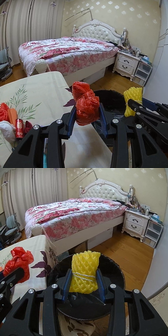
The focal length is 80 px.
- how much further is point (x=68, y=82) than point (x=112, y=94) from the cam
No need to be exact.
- Approx. 465 mm.
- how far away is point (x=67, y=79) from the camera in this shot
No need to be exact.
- Approx. 823 mm.
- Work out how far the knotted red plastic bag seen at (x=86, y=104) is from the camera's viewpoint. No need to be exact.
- Approx. 101 mm.
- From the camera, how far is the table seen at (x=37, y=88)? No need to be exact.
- Approx. 260 mm.
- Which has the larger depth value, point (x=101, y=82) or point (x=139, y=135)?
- Point (x=101, y=82).
